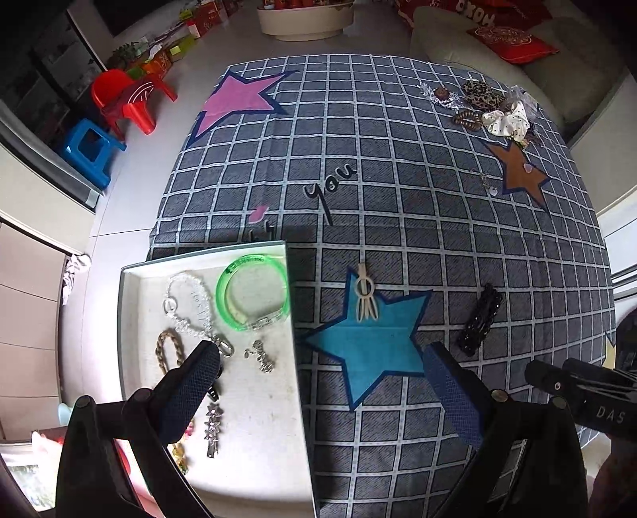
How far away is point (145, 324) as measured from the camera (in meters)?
0.232

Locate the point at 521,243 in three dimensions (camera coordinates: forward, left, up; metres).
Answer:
(0.230, -0.250, 0.036)

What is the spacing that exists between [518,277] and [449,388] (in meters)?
0.237

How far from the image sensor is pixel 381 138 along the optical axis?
277 millimetres

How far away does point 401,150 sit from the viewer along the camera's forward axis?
27.1 centimetres

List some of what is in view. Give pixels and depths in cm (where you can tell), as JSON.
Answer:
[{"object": "black beaded hair clip", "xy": [480, 318], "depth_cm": 20.9}, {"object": "green bangle", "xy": [251, 297]}, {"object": "star clip", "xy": [212, 428], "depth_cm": 19.6}, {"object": "cream hair clip", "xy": [366, 295], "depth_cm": 22.7}, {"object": "clear bead bracelet", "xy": [186, 305]}, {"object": "white tray", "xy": [254, 469], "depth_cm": 18.5}]

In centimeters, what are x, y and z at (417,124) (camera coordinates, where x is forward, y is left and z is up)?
(28.2, -13.5, 20.8)

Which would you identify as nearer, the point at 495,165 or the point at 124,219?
the point at 495,165

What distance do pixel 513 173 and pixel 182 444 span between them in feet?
1.829

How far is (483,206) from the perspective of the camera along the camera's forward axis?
0.245 metres

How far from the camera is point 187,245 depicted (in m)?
0.256

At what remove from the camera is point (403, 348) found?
215 mm

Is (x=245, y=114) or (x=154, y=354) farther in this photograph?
(x=245, y=114)

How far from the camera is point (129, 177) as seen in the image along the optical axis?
3.324ft

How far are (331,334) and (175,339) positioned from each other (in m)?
0.162

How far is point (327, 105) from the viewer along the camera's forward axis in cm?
30.0

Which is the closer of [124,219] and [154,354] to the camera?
[154,354]

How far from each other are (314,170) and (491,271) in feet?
0.764
